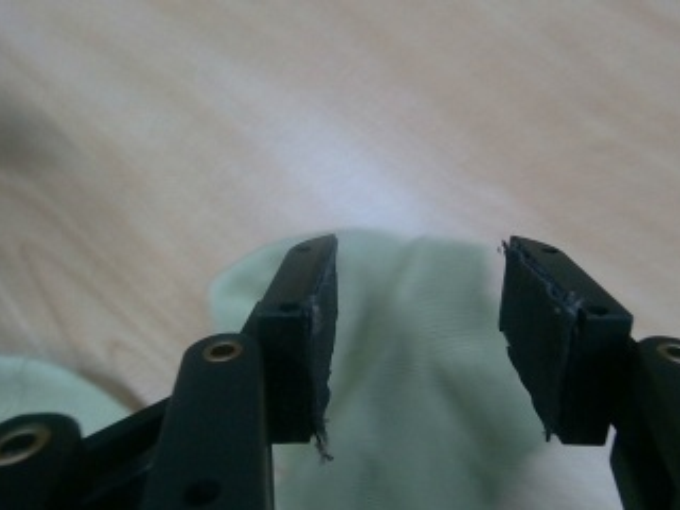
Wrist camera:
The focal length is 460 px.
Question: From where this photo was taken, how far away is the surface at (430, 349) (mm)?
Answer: 139 mm.

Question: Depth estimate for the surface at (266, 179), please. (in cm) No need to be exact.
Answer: The camera is 17 cm from the surface at (266, 179).

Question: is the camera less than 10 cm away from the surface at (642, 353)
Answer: yes

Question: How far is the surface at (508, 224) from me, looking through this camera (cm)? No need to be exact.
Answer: 16 cm, roughly.

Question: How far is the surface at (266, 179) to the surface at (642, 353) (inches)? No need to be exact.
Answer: approx 5 in

